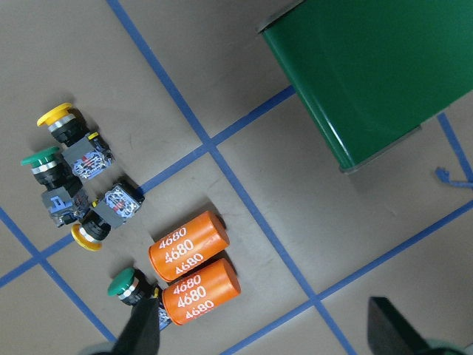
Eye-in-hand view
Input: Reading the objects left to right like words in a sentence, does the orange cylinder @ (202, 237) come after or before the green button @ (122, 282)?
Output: After
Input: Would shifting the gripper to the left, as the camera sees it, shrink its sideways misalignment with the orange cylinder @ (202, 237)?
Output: Yes
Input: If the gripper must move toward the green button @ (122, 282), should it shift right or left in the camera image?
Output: Left
